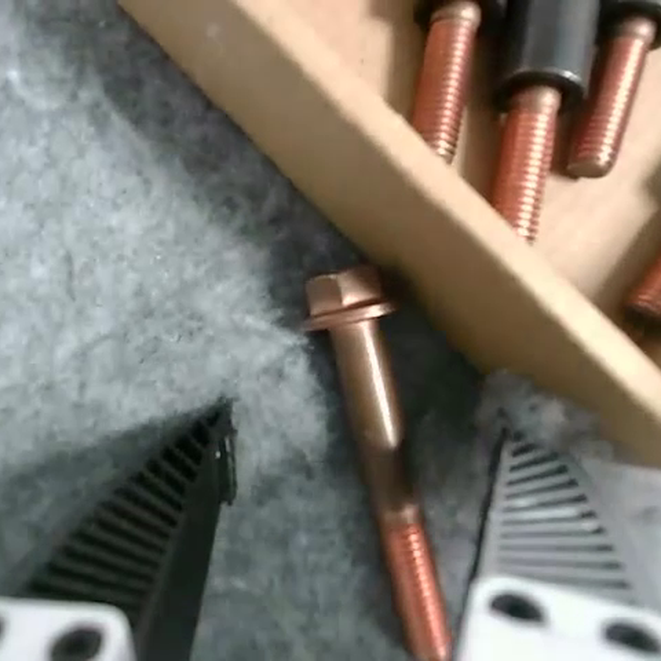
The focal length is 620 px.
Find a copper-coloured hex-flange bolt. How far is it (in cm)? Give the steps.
Location: (347, 303)
Opposite edges: (342, 272), (403, 629)
Span in the image = sqrt((403 - 342)^2 + (629 - 272)^2) = 362 px
Real span: about 6.4 cm
Depth = focal length * real span / span in the image = 620 * 6.4 / 362 = 11.0 cm
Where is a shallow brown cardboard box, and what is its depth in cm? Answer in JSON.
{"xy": [314, 75], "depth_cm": 7.9}
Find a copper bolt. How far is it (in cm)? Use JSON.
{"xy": [445, 72], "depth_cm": 11.2}
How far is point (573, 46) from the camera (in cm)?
10.9
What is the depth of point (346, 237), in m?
0.117
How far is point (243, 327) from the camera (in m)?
0.114
